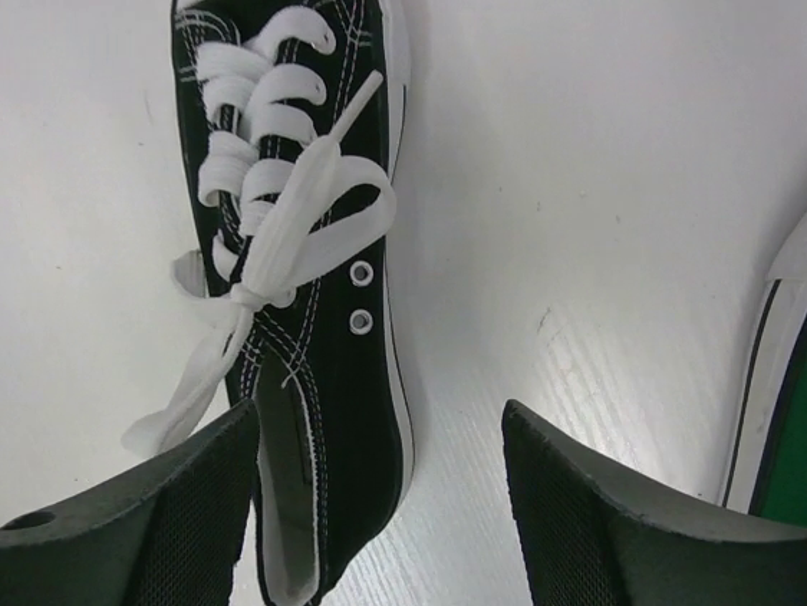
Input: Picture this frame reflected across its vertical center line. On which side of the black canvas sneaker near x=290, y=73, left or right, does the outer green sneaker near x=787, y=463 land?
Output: Left.
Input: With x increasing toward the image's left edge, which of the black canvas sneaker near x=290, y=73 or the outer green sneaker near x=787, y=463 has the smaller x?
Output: The outer green sneaker.
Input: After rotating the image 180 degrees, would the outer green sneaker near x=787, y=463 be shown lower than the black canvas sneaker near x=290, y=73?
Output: No.
